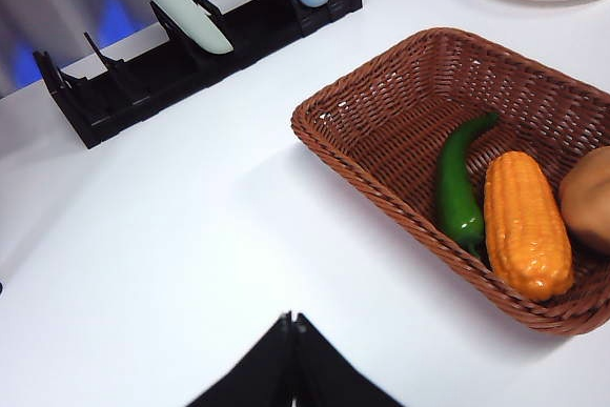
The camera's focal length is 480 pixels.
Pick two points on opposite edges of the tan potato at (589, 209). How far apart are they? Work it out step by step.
Actual size ~ 6.5 cm
Opposite edges: (589, 153), (589, 245)
Size in pixels = 245 - 153 = 92 px
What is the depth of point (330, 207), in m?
0.45
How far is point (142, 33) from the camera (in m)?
0.74
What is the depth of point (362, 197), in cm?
44.5
